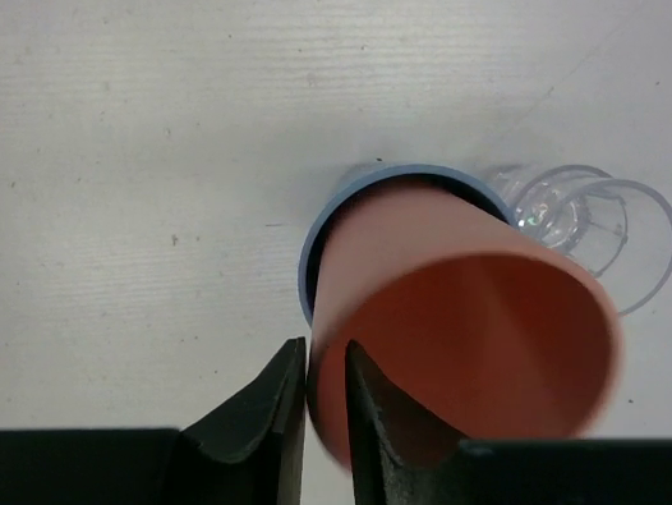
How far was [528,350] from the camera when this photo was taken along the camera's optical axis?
0.588 feet

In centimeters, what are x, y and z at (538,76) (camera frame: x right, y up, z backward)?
(11.7, 10.2, -29.5)

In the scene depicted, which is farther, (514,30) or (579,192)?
(579,192)

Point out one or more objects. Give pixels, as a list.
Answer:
- salmon-pink tumbler (470, 330)
- light-blue tumbler (323, 234)

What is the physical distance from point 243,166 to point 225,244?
0.165ft

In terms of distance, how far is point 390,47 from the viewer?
0.29 meters

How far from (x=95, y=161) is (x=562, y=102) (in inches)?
11.00

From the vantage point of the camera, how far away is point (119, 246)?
0.31 meters

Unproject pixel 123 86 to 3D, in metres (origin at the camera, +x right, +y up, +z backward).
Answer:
(-0.122, 0.095, -0.288)

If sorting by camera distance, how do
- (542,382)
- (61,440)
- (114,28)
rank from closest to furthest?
(61,440) < (542,382) < (114,28)

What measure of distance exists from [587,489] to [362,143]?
0.28 metres

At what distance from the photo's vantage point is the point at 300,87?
292mm

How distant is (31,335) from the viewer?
0.33 metres

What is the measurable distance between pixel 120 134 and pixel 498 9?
22.7 cm

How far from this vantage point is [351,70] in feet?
0.95

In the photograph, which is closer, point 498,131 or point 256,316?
point 498,131

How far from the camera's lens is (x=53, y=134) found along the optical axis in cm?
29.3

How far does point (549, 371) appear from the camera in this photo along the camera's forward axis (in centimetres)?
16.8
